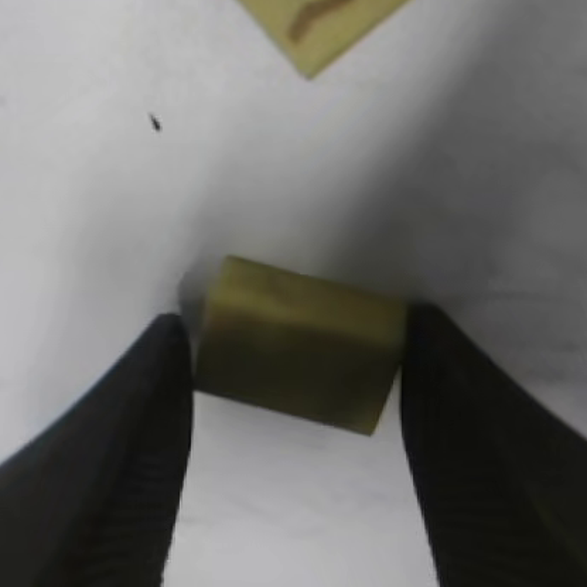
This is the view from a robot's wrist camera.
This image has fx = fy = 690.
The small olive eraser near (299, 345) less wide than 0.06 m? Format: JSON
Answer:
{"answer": true}
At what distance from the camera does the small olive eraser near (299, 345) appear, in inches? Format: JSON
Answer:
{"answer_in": 4}
